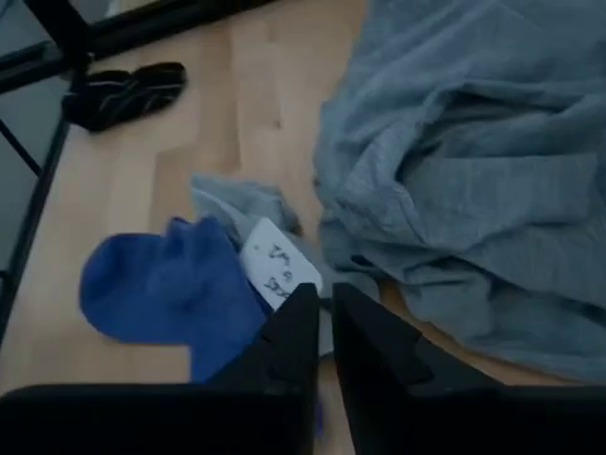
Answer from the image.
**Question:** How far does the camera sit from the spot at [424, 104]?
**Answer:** Estimated at 20.0 centimeters.

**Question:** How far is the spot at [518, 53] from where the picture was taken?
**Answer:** 22.1 centimeters, roughly.

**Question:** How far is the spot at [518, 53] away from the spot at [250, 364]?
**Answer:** About 23.0 centimeters apart.

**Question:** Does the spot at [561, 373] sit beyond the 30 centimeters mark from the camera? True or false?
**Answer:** False.

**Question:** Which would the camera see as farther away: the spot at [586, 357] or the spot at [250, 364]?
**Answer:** Probably the spot at [586, 357].

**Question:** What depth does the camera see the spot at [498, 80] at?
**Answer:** About 21.7 centimeters.

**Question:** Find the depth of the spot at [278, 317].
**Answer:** The camera is 8.1 centimeters from the spot at [278, 317].

